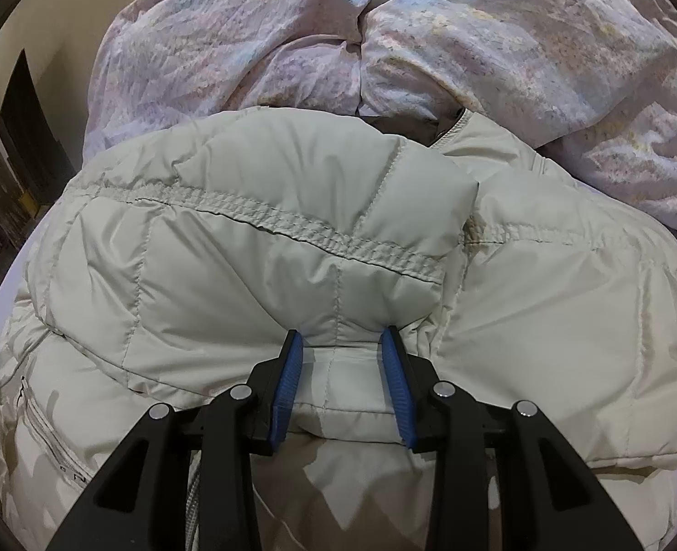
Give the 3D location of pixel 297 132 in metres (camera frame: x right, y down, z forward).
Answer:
(-0.019, -0.065, 0.116)

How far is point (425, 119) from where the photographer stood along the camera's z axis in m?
0.219

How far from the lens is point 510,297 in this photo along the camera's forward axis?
0.097 m

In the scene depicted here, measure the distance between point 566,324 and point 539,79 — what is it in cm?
23.2

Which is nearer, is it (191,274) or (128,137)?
(191,274)

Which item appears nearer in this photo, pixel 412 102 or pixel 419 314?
pixel 419 314

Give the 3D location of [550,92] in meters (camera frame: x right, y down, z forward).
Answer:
(0.191, -0.164, 0.158)

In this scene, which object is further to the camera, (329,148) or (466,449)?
(329,148)

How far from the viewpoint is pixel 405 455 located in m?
0.080

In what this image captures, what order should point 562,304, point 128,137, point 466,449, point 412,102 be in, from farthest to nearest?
1. point 128,137
2. point 412,102
3. point 562,304
4. point 466,449

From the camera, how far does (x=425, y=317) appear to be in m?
0.113

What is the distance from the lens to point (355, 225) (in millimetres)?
105

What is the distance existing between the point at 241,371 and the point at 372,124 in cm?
22.2

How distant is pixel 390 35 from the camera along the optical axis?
0.189 meters

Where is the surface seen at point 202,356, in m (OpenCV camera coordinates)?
(-0.052, 0.031, 0.095)

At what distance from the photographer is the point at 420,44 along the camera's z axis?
0.180 metres

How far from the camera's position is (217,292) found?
99mm

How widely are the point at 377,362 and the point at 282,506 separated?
68 millimetres

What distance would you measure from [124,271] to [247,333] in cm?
6.1

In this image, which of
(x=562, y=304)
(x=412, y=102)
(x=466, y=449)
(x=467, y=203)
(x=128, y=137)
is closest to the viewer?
(x=466, y=449)

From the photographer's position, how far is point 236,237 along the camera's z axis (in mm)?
101

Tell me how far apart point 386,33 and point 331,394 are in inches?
11.47

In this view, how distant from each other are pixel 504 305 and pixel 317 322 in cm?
7.5
